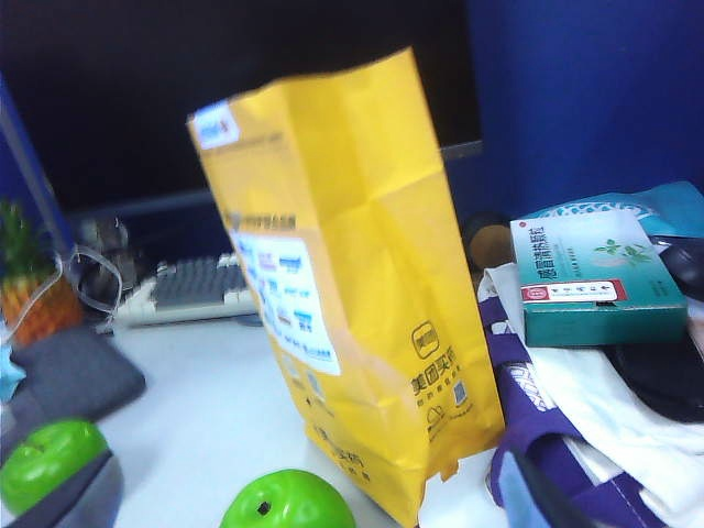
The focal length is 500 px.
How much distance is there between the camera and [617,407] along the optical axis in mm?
335

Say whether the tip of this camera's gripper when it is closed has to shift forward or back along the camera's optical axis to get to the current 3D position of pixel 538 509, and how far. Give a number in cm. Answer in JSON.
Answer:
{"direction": "back", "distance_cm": 1.8}

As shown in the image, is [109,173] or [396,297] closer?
[396,297]

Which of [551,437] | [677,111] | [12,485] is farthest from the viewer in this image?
[677,111]

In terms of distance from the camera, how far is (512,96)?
0.650 meters

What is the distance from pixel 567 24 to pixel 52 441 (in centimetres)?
68.5

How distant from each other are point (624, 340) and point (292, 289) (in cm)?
24.3

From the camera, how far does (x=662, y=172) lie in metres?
0.646

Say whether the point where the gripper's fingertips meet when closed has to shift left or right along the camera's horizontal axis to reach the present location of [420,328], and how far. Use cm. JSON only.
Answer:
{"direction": "right", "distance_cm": 4.7}

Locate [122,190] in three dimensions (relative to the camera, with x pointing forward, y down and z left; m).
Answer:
(0.708, -0.101, 0.332)

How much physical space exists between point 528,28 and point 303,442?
540mm

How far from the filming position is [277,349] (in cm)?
37.2

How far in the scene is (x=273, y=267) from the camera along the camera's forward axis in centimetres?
30.6

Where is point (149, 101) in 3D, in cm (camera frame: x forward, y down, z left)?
(63.8, -20.4, 26.6)

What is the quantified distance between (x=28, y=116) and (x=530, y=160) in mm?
691

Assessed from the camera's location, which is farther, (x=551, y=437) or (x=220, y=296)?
(x=220, y=296)

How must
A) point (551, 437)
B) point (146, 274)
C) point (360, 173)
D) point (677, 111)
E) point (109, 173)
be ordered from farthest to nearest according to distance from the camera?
point (146, 274)
point (109, 173)
point (677, 111)
point (551, 437)
point (360, 173)

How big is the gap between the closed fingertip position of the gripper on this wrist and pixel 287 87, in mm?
189

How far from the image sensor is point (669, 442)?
29.0 centimetres

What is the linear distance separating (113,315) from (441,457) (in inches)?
24.46

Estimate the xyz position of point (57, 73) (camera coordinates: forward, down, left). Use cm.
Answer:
(65.1, -24.6, 39.0)

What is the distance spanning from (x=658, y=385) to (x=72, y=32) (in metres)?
0.723

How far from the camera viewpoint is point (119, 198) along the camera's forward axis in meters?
0.715

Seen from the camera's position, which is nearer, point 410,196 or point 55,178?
point 410,196

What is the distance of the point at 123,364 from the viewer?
0.612 metres

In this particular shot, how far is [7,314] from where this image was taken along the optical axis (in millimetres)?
741

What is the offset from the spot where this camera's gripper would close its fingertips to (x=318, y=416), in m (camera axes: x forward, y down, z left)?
(0.262, 0.073, 0.020)
